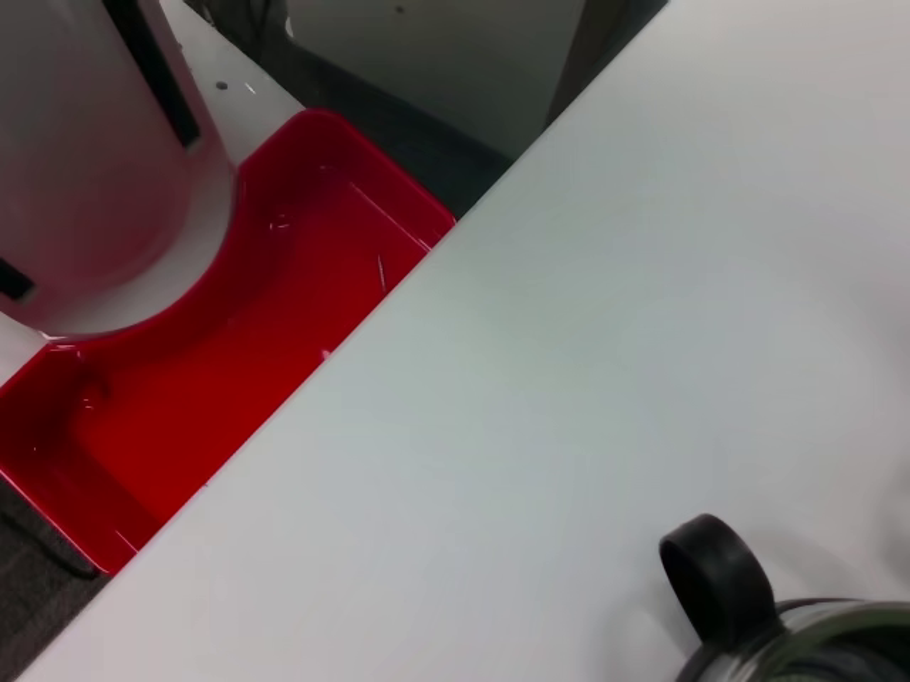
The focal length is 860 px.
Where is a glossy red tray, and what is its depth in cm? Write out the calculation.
Location: (215, 385)
Endpoints: (34, 505), (380, 152)
Span in pixels = sqrt((380 - 34)^2 + (505 - 152)^2) = 494 px
Real span ≈ 36.9 cm
Distance from the camera = focal length * real span / span in pixels = 860 * 36.9 / 494 = 64.2 cm
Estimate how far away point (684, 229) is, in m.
0.224
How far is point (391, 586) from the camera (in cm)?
19.8
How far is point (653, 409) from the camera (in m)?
0.212
